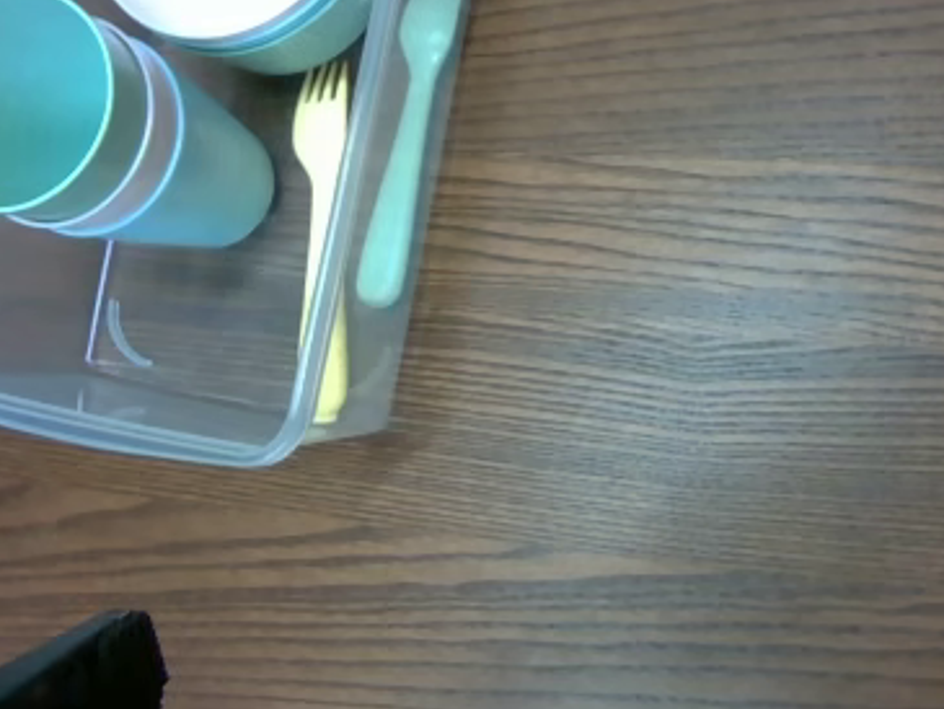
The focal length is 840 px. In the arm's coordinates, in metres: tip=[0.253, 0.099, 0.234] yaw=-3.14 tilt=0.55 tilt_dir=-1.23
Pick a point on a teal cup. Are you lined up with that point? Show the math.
Teal cup: pixel (27, 102)
Spot straight below the gripper: (670, 497)
Error right in the picture ≈ -0.229 m
Error up in the picture ≈ 0.144 m
Picture right, in the arm's axes = (cos(yaw), sin(yaw)) = (cos(-3.14), sin(-3.14)) = (-1.000, -0.002)
Picture up, in the arm's axes = (-sin(yaw), cos(yaw)) = (0.002, -1.000)
Move = error right * picture right + error up * picture up = -0.229 * (-1.000, -0.002) + 0.144 * (0.002, -1.000) = (0.229, -0.144) m
New position = tip + move = (0.253, 0.099) + (0.229, -0.144) = (0.482, -0.045) m
Distance to move = sqrt(0.229^2 + (-0.144)^2) = 0.271 m
Lined up (within 0.02 m)? 0.271 >= 0.02, so no
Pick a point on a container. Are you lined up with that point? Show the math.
Container: pixel (135, 353)
Spot straight below the gripper: (670, 497)
Error right in the picture ≈ -0.250 m
Error up in the picture ≈ 0.060 m
Picture right, in the arm's axes = (cos(yaw), sin(yaw)) = (cos(-3.14), sin(-3.14)) = (-1.000, -0.002)
Picture up, in the arm's axes = (-sin(yaw), cos(yaw)) = (0.002, -1.000)
Move = error right * picture right + error up * picture up = -0.250 * (-1.000, -0.002) + 0.060 * (0.002, -1.000) = (0.250, -0.059) m
New position = tip + move = (0.253, 0.099) + (0.250, -0.059) = (0.503, 0.040) m
Distance to move = sqrt(0.250^2 + (-0.059)^2) = 0.257 m
Lined up (within 0.02 m)? 0.257 >= 0.02, so no
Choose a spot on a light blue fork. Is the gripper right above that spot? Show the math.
Light blue fork: pixel (430, 24)
Spot straight below the gripper: (670, 497)
Error right in the picture ≈ -0.086 m
Error up in the picture ≈ 0.178 m
Picture right, in the arm's axes = (cos(yaw), sin(yaw)) = (cos(-3.14), sin(-3.14)) = (-1.000, -0.002)
Picture up, in the arm's axes = (-sin(yaw), cos(yaw)) = (0.002, -1.000)
Move = error right * picture right + error up * picture up = -0.086 * (-1.000, -0.002) + 0.178 * (0.002, -1.000) = (0.086, -0.178) m
New position = tip + move = (0.253, 0.099) + (0.086, -0.178) = (0.339, -0.079) m
Distance to move = sqrt(0.086^2 + (-0.178)^2) = 0.198 m
Lined up (within 0.02 m)? 0.198 >= 0.02, so no
